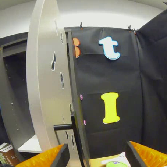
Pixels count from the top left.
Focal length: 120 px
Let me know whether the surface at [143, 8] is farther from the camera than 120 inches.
no
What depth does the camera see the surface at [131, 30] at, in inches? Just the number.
45.9
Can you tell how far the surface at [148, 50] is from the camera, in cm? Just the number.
98.7
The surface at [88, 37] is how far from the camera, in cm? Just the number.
110.5
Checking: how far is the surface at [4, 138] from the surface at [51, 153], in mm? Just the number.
1042
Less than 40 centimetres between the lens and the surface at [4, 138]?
no
